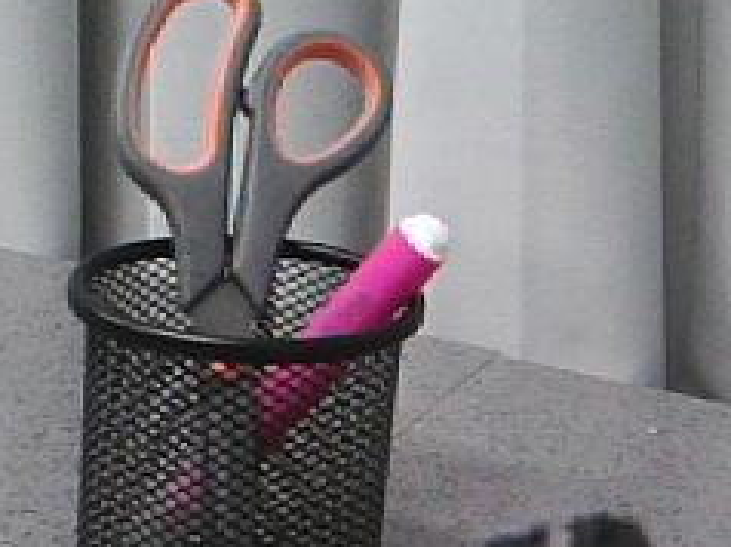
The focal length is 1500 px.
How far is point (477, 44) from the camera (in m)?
0.620
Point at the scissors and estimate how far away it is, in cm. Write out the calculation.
Pixel: (274, 179)
Edges: (121, 89), (300, 201)
Apparent span = sqrt((300 - 121)^2 + (201 - 89)^2) = 211 px
Physical span ≈ 5.9 cm
Depth = focal length * physical span / apparent span = 1500 * 5.9 / 211 = 41.9 cm
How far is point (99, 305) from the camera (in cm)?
36.4
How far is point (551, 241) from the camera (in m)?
0.627
